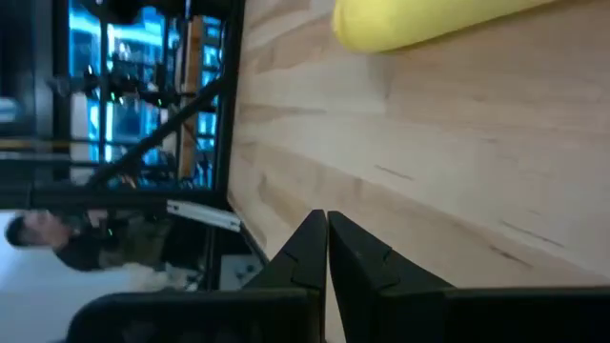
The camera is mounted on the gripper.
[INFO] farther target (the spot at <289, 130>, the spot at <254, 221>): spot at <254, 221>
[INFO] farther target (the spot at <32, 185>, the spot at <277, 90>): spot at <32, 185>
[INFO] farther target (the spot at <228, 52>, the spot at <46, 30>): spot at <46, 30>
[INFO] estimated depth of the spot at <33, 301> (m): 2.488
